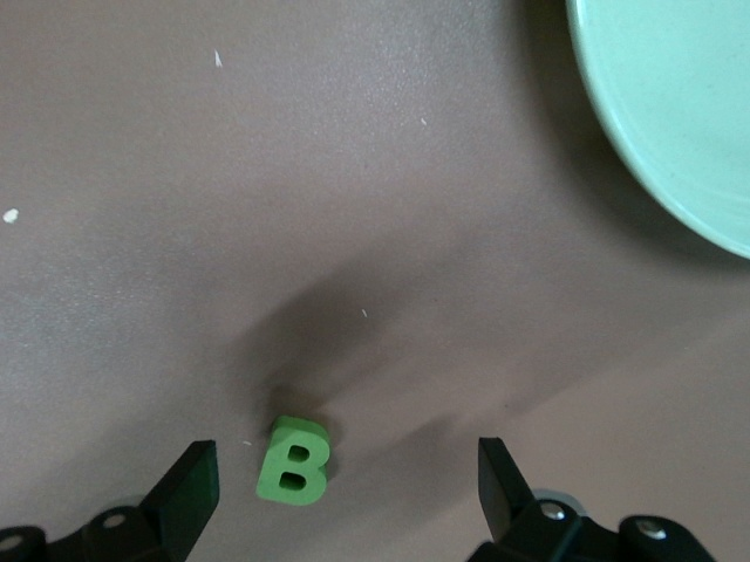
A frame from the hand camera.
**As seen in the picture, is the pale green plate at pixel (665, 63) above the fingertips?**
Yes.

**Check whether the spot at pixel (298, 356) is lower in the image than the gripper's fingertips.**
No.

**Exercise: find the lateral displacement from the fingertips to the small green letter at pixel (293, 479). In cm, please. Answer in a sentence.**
The left/right displacement of the small green letter at pixel (293, 479) relative to the tool tip is 2.1 centimeters left.

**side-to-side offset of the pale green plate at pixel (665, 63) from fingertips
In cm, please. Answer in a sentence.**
Compared with the fingertips, the pale green plate at pixel (665, 63) sits off to the side by 10.3 centimeters right.

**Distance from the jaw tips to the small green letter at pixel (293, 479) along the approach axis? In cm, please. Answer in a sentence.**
In the gripper's forward direction, the gap from the tips to the small green letter at pixel (293, 479) measures 0.5 centimeters.

